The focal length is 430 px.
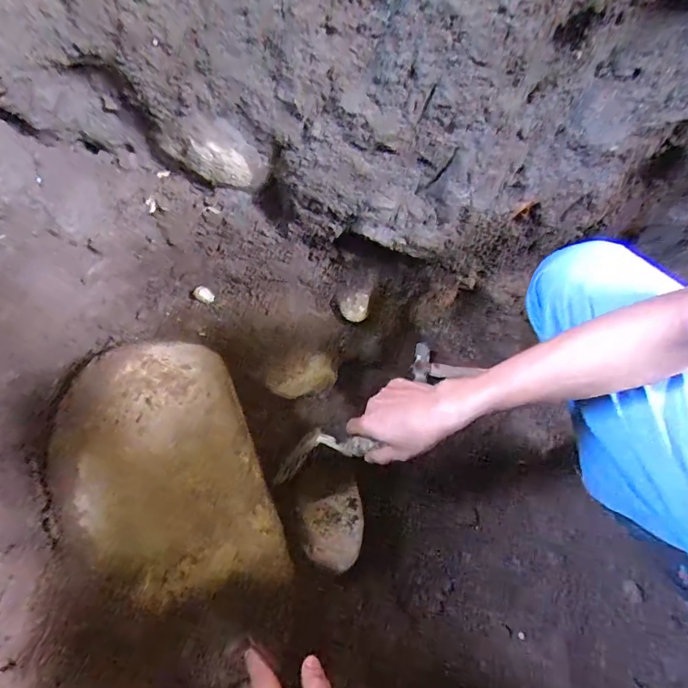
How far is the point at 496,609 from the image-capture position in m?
0.606

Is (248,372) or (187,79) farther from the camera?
(248,372)

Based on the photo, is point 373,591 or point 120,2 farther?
point 373,591

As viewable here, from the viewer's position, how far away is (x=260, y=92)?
0.492 metres

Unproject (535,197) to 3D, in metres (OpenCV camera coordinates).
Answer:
(0.254, -0.194, 0.572)

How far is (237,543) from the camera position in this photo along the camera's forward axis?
1.653ft

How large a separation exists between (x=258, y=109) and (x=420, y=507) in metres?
0.610

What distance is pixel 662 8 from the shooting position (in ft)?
1.544

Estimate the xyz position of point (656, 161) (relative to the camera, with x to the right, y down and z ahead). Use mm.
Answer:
(411, -240, 569)

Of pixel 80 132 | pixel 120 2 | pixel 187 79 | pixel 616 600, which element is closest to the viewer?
pixel 120 2

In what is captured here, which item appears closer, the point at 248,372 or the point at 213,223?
the point at 213,223

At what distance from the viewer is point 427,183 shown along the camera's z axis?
22.05 inches

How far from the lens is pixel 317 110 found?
0.506m

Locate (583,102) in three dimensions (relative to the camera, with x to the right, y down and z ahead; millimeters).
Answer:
(286, -289, 516)

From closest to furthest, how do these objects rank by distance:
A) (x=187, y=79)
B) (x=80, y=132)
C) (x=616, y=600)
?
(x=187, y=79)
(x=80, y=132)
(x=616, y=600)

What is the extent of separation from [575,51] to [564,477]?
0.585m

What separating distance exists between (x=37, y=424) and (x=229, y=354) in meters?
0.257

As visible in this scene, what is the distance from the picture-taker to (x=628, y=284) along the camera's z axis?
44.1cm

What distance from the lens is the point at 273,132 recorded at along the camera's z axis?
52.3 centimetres

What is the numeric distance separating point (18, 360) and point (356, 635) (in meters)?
0.544

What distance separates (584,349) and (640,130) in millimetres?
319

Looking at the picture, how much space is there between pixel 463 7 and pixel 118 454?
582mm

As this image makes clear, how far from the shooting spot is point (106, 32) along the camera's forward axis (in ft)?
1.493
